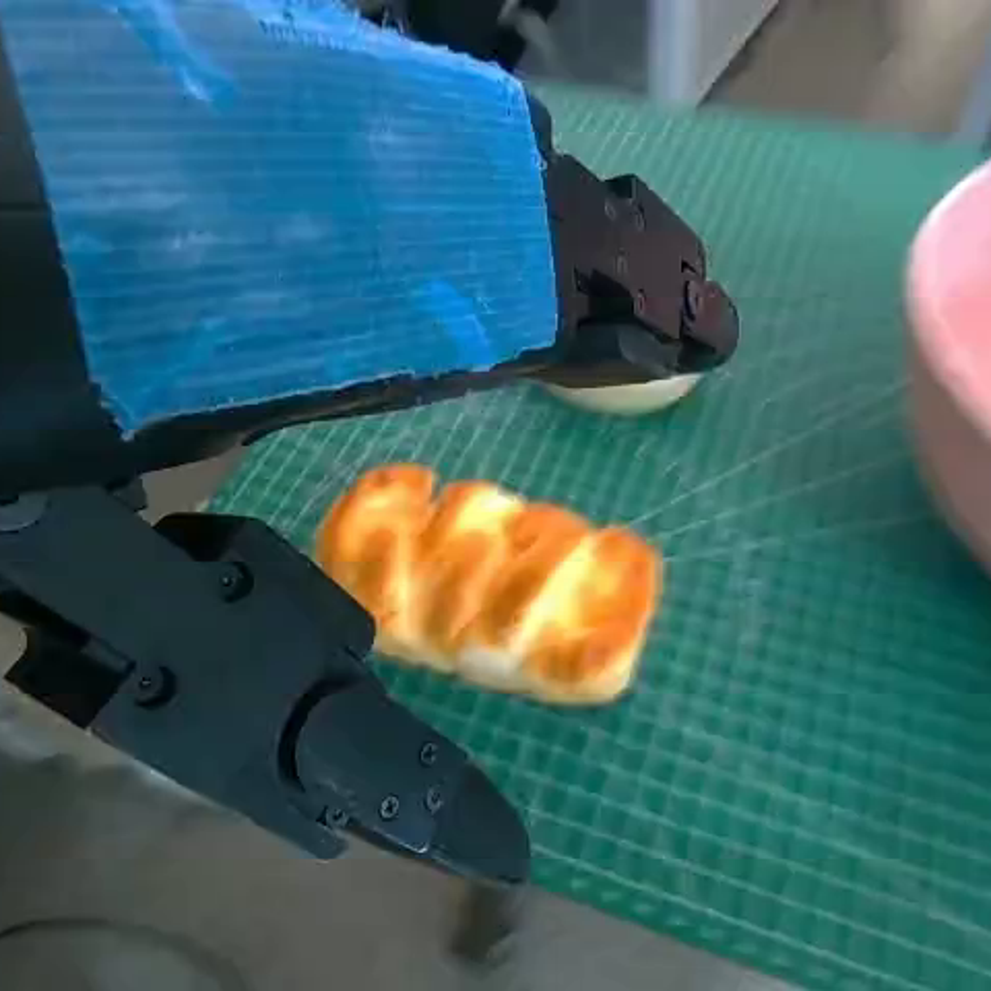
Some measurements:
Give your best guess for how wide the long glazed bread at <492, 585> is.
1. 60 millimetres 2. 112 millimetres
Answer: 1
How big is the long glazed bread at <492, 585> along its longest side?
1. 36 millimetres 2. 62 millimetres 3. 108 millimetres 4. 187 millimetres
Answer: 3
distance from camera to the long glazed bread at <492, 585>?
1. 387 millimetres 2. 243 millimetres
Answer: 2
